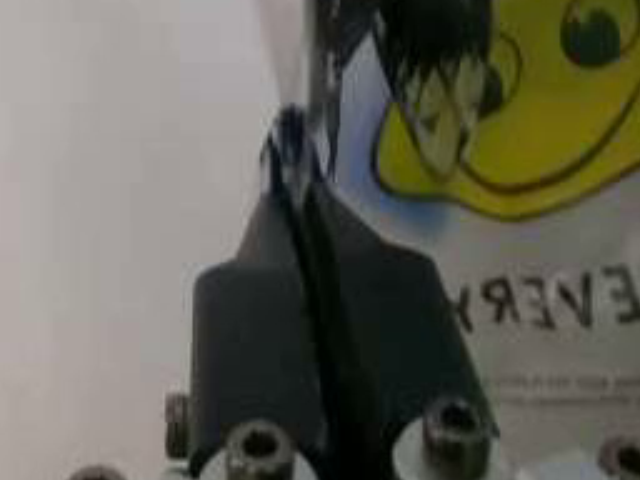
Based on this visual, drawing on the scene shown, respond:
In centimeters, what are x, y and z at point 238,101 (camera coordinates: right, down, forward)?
(-4.8, -6.0, 46.2)

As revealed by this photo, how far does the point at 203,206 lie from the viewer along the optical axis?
500 millimetres

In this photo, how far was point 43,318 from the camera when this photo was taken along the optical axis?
0.60m

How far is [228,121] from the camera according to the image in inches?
18.51

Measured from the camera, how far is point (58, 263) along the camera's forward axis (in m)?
0.57

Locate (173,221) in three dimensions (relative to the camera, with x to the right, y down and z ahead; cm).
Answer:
(-9.5, -0.9, 51.4)

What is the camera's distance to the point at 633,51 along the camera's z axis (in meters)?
0.29

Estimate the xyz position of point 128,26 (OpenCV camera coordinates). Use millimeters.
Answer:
(-116, -96, 475)

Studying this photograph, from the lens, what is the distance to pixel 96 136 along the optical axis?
0.52 metres

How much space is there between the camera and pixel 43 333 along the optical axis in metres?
0.61

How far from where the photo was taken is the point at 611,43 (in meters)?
0.29

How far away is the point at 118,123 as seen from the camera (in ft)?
1.66
